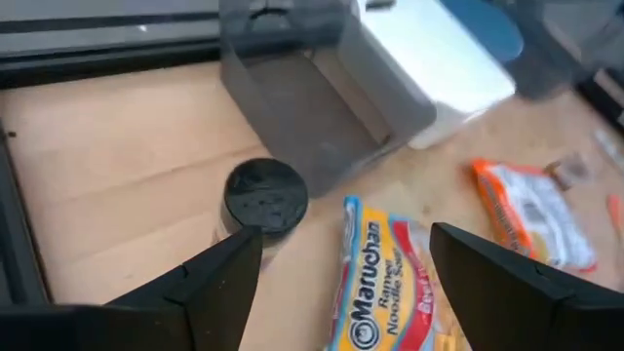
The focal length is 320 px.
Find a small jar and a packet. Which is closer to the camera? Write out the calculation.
Small jar: pixel (265, 193), depth ≈ 16.5 cm
Packet: pixel (538, 232), depth ≈ 32.7 cm
Comparison: 16.5 < 32.7
Closer: small jar
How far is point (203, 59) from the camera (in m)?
0.335
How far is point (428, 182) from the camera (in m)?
0.359
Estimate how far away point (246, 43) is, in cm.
34.0
